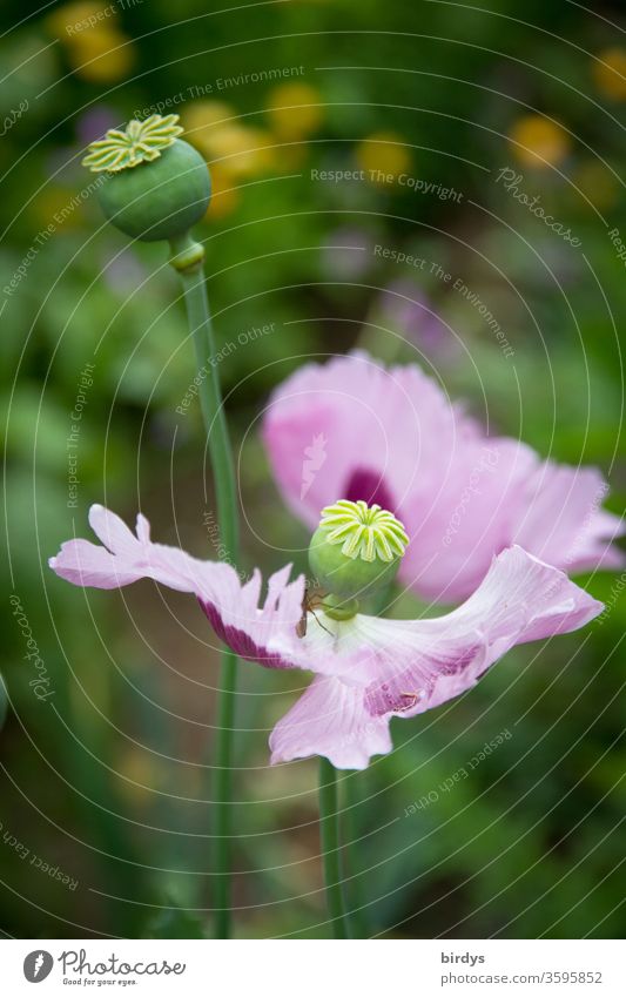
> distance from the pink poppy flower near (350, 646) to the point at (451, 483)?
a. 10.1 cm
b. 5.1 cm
b. 5.1 cm
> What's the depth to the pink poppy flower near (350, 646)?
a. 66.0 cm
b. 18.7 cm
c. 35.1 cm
c. 35.1 cm
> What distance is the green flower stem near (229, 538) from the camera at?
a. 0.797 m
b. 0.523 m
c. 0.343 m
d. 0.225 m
c. 0.343 m
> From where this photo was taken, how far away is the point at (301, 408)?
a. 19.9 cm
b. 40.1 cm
b. 40.1 cm
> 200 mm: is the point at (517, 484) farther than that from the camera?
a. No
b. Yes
b. Yes
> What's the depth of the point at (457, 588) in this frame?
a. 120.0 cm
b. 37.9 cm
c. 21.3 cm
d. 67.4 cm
b. 37.9 cm
